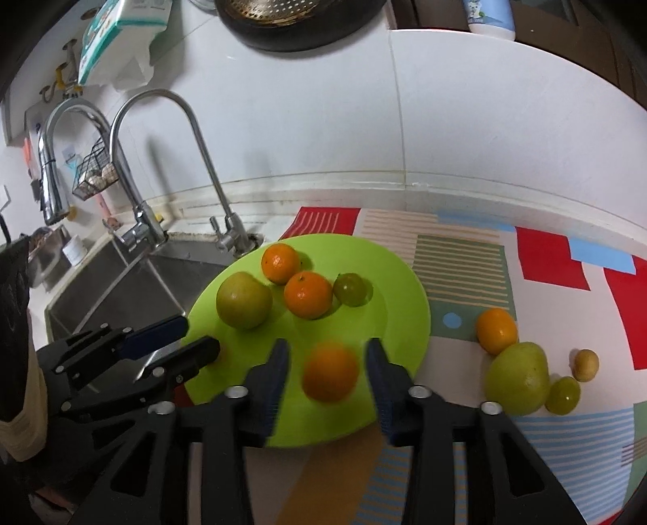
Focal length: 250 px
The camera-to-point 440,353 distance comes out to 171 mm.
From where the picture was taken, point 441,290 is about 215 mm away.
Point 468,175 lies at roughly 252 mm from the camera.
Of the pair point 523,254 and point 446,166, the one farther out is point 446,166.
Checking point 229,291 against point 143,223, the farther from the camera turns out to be point 143,223.
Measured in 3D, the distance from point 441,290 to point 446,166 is 158 mm.
